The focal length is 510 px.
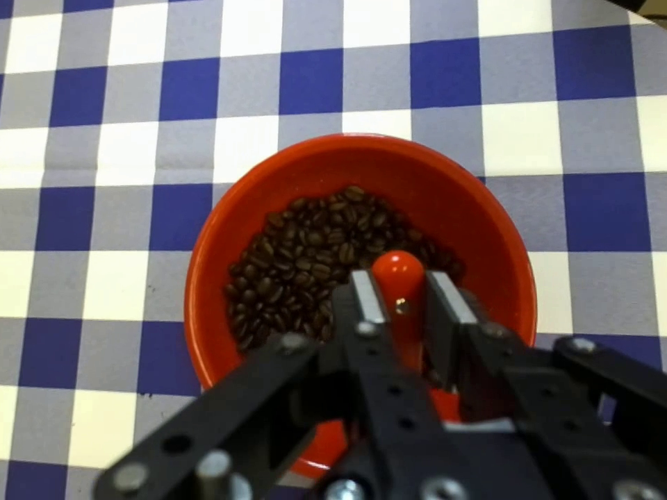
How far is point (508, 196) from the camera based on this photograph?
0.288 meters

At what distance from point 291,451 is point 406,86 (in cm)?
24.4

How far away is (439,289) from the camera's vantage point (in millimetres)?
157

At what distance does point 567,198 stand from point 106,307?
27.5cm

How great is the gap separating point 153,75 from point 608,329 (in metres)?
0.309

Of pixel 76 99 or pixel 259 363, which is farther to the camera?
pixel 76 99

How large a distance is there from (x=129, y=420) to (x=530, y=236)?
0.250 m

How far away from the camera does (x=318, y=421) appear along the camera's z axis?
0.123m

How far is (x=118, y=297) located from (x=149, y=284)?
0.022 metres

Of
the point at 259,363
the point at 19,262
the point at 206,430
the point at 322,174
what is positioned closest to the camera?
the point at 206,430

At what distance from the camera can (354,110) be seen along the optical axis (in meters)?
0.309

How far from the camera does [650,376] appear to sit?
0.114 metres

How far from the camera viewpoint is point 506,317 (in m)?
0.235

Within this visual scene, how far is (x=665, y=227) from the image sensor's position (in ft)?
0.903

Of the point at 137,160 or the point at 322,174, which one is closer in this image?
the point at 322,174

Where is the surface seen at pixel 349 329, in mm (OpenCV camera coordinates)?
(4, 21, 134)

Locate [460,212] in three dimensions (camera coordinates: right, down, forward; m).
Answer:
(0.062, -0.019, 0.253)

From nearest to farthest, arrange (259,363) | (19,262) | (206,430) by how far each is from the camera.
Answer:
(206,430), (259,363), (19,262)

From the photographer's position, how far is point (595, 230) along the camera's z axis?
10.99 inches

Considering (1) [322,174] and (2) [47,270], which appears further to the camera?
(2) [47,270]

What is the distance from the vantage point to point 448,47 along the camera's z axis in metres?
0.308

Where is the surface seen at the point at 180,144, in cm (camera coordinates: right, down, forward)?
(-9.8, -6.8, 32.0)

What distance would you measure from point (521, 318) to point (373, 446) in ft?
0.508
